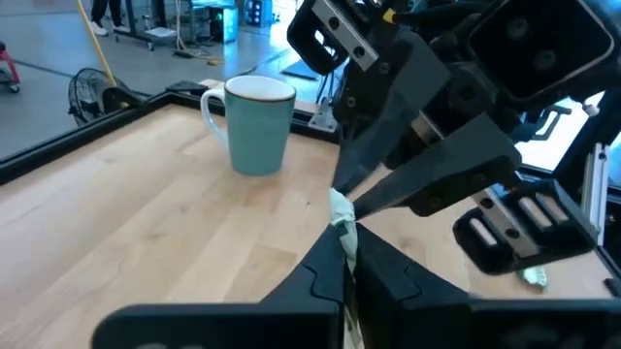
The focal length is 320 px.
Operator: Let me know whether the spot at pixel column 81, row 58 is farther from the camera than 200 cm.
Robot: Yes.
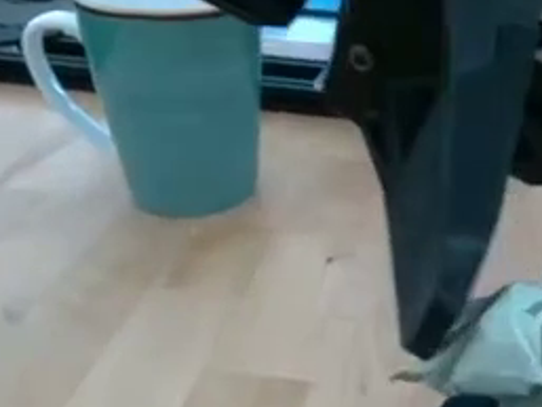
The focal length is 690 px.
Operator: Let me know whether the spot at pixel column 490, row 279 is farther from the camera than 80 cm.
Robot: No.
